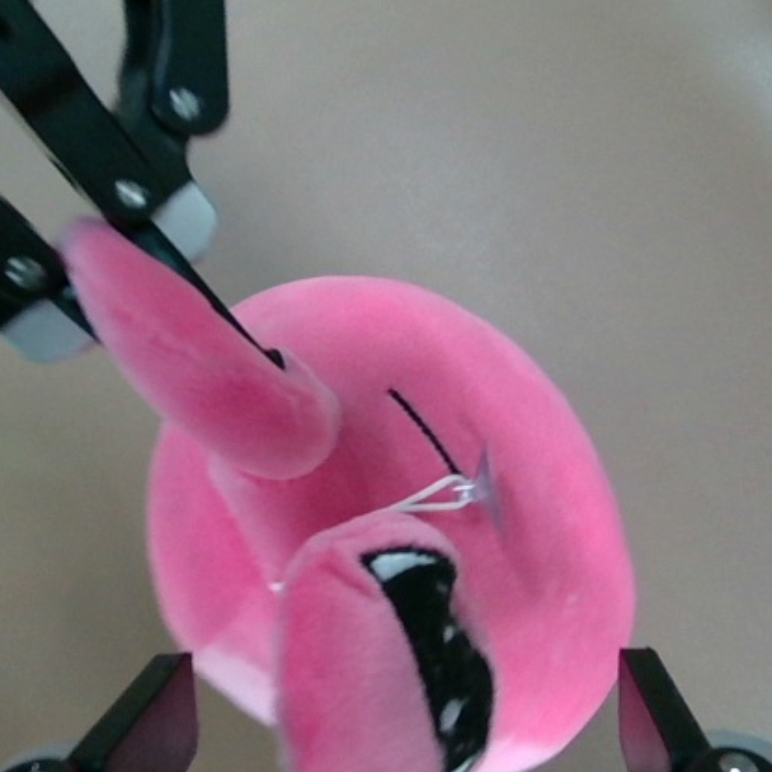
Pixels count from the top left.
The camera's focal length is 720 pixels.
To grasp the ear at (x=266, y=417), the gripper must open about 2.6 cm.
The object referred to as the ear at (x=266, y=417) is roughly 7.5 cm long.
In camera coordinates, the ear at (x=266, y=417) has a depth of 17.7 cm.
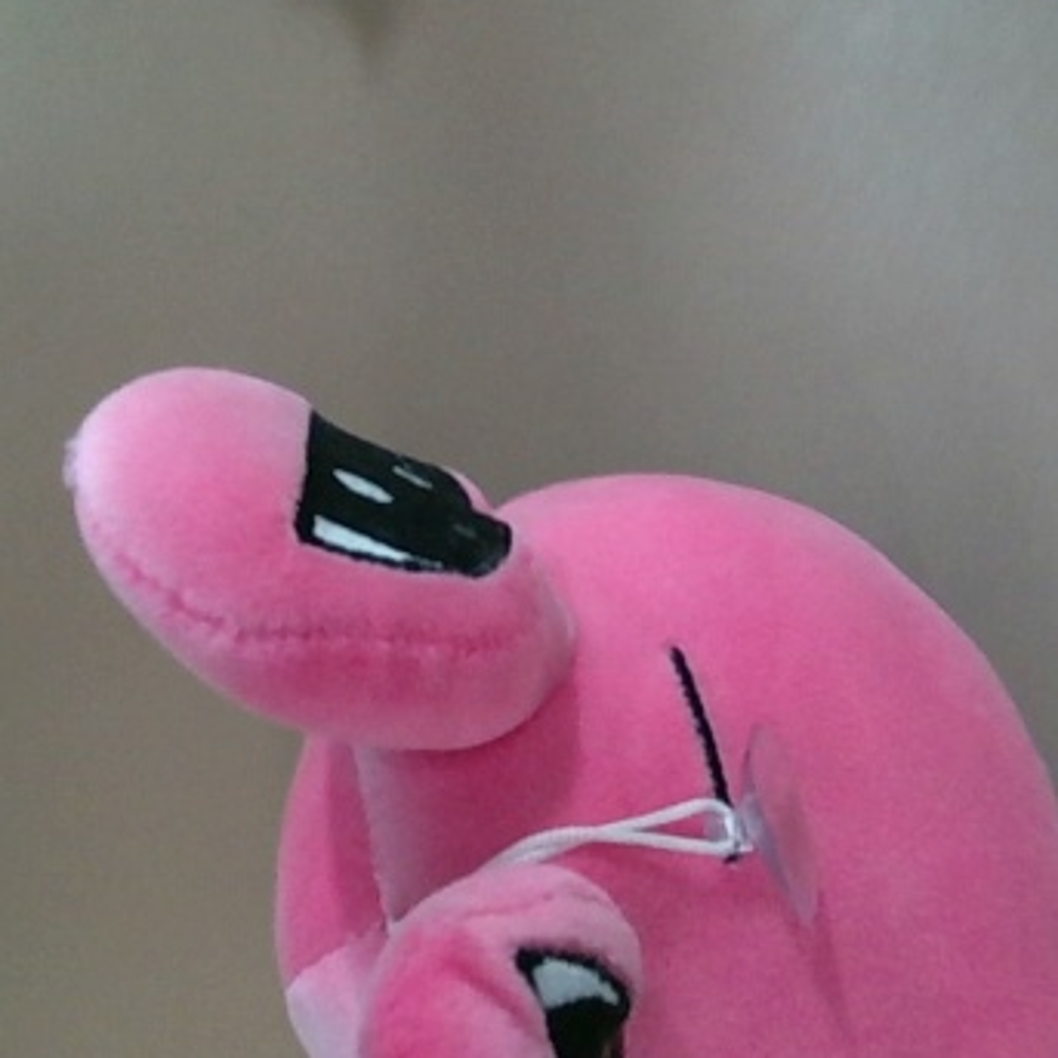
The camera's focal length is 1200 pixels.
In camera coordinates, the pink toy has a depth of 20.1 cm.
